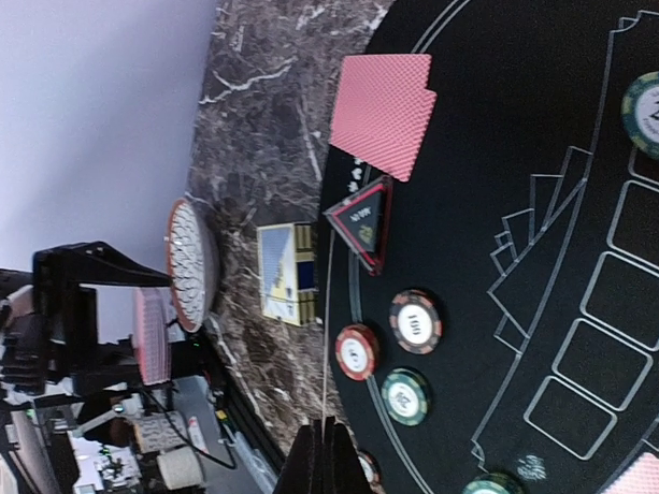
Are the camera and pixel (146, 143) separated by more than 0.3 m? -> yep
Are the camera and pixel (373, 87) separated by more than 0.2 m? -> yep
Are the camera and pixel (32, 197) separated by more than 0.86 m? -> nope
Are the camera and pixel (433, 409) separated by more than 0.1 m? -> yep
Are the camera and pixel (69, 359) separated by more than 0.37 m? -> nope
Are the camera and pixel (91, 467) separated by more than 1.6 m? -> yep
